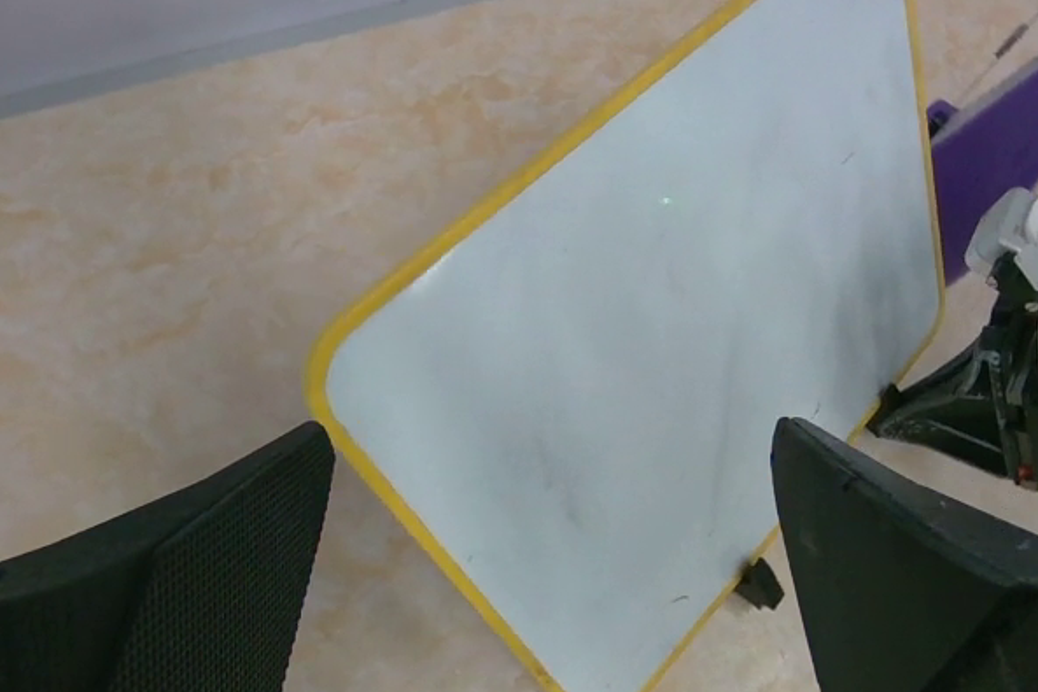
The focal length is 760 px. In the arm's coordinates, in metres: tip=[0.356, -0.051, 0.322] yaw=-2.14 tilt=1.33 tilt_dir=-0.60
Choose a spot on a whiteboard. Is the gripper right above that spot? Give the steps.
Whiteboard: at (680, 291)
Going straight down, the gripper lands at: (495, 575)
Offset right in the picture ≈ 0.073 m
Offset up in the picture ≈ 0.116 m
Picture right, in the arm's axes = (cos(yaw), sin(yaw)) = (cos(-2.14), sin(-2.14)) = (-0.539, -0.842)
Picture up, in the arm's axes = (-sin(yaw), cos(yaw)) = (0.842, -0.539)
Move = offset right × picture right + offset up × picture up = 0.073 × (-0.539, -0.842) + 0.116 × (0.842, -0.539) = (0.058, -0.124) m
Target = tip + move = (0.356, -0.051) + (0.058, -0.124) = (0.414, -0.175) m
Length of the move = √(0.058² + (-0.124)²) = 0.137 m
Lined up (within 0.02 m)? 0.137 ≥ 0.02, so no
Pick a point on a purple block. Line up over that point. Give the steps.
Purple block: at (1000, 139)
Going straight down, the gripper lands at: (495, 575)
Offset right in the picture ≈ 0.298 m
Offset up in the picture ≈ 0.264 m
Picture right, in the arm's axes = (cos(yaw), sin(yaw)) = (cos(-2.14), sin(-2.14)) = (-0.539, -0.842)
Picture up, in the arm's axes = (-sin(yaw), cos(yaw)) = (0.842, -0.539)
Move = offset right × picture right + offset up × picture up = 0.298 × (-0.539, -0.842) + 0.264 × (0.842, -0.539) = (0.062, -0.393) m
Target = tip + move = (0.356, -0.051) + (0.062, -0.393) = (0.418, -0.444) m
Length of the move = √(0.062² + (-0.393)²) = 0.398 m
Already lined up (within 0.02 m)? 0.398 ≥ 0.02, so no
